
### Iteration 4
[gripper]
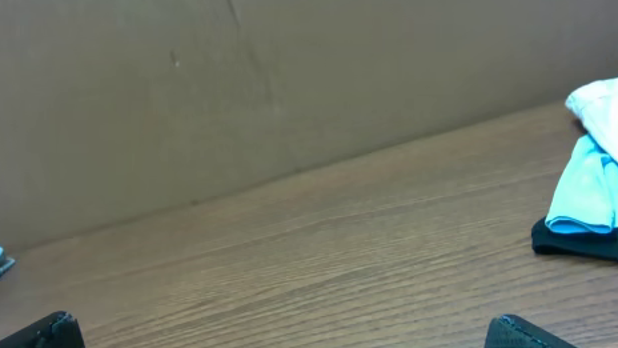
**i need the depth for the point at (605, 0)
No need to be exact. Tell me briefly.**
Approximately 52 centimeters.


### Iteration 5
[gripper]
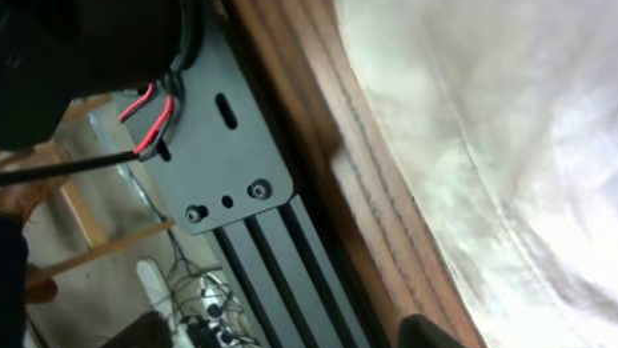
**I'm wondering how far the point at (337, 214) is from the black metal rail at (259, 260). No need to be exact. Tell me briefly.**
They're about 5 centimeters apart.

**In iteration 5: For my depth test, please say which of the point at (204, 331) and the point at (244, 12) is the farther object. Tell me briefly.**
Farther: the point at (204, 331)

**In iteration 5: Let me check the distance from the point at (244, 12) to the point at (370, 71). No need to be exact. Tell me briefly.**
Around 6 centimeters.


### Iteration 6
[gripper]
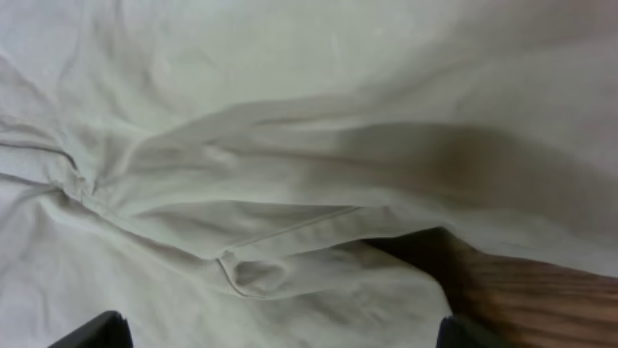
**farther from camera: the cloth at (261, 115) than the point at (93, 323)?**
yes


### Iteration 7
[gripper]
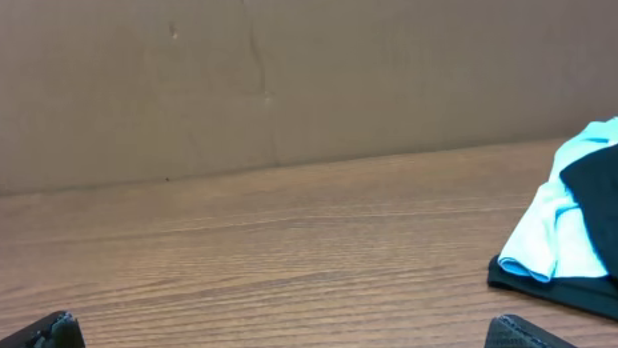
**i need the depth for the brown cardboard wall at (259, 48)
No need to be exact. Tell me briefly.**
56 centimeters or so.

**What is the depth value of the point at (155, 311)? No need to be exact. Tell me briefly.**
Depth: 39 centimeters.

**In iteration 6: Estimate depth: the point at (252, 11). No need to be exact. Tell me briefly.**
20 centimeters, roughly.

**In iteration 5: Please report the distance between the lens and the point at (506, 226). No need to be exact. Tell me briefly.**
Estimated at 18 centimeters.

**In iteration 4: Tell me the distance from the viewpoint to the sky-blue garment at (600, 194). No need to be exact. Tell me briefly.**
The camera is 34 centimeters from the sky-blue garment at (600, 194).

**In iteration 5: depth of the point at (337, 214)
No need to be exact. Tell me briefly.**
Roughly 21 centimeters from the viewpoint.

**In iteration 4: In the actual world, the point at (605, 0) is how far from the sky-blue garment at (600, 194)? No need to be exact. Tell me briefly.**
The distance is about 30 centimeters.

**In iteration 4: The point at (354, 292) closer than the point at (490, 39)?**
yes

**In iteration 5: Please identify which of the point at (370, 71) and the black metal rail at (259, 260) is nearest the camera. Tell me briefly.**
The point at (370, 71), by the look of it.

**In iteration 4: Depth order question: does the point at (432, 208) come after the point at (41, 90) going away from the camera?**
no

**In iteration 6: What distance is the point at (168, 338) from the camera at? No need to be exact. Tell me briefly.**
The camera is 24 centimeters from the point at (168, 338).

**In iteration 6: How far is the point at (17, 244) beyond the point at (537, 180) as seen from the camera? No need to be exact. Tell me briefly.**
9 centimeters, approximately.

